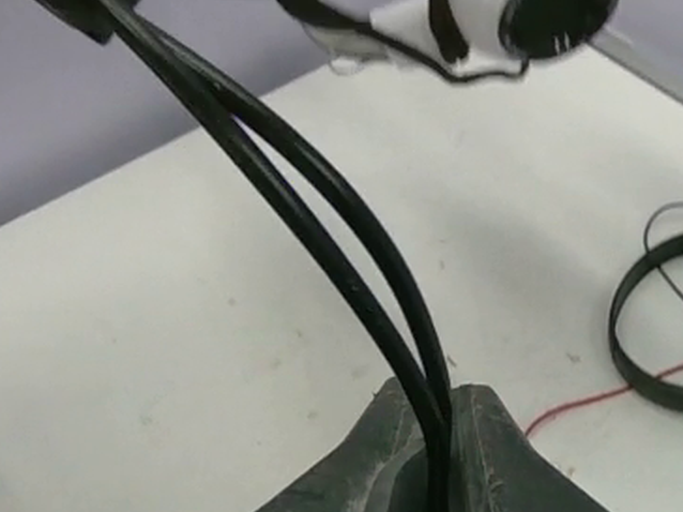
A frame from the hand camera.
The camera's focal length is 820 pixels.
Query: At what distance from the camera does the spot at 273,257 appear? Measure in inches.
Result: The camera is 28.4 in from the spot at 273,257.
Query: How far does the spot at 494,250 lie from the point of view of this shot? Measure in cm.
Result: I'd say 68.0 cm.
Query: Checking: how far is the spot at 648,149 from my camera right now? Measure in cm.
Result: 72.9 cm from the camera.
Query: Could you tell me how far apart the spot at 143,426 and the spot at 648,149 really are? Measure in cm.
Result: About 49.7 cm.
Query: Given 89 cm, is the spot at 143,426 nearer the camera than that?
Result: Yes.
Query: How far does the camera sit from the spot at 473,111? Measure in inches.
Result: Maybe 31.7 in.
